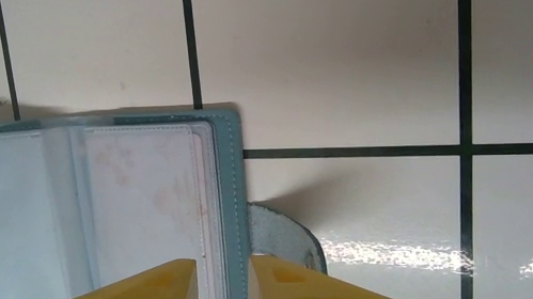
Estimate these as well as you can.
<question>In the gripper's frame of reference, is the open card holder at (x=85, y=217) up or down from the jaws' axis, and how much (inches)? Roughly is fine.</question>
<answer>down 2 inches</answer>
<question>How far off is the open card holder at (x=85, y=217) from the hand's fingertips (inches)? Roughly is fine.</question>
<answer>5 inches</answer>
